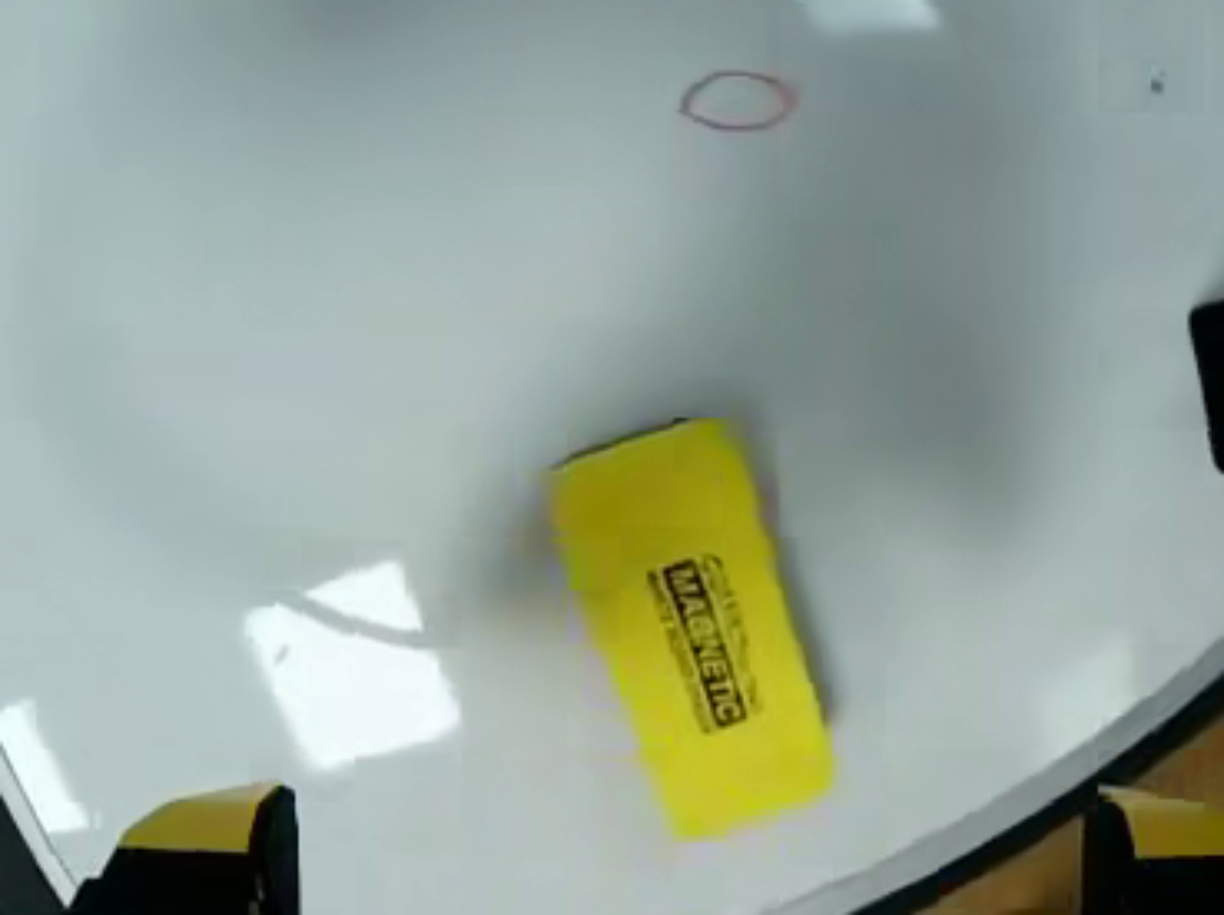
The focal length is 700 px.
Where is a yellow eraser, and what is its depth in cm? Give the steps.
Position in the image: (661, 535)
Endpoints: (607, 659), (783, 600)
Span in pixels = √((783 - 607)² + (659 - 600)²) = 186 px
Actual span ≈ 4.6 cm
Depth = focal length · actual span / span in pixels = 700 · 4.6 / 186 = 17.3 cm
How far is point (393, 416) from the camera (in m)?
0.18
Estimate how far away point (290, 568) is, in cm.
17.8
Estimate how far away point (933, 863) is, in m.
0.22
